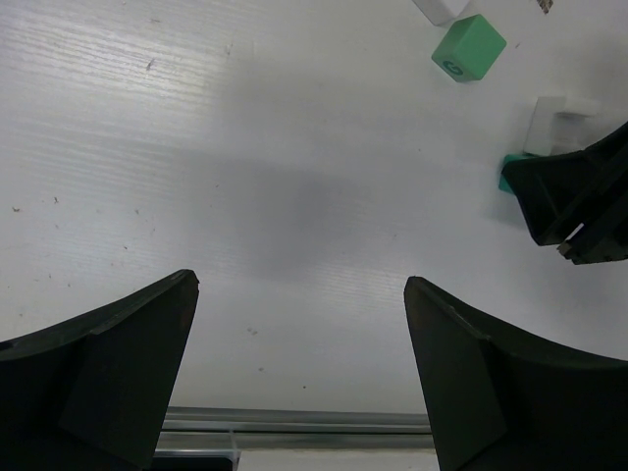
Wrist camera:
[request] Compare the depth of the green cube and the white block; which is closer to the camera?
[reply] green cube
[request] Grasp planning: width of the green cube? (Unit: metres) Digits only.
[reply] 0.038
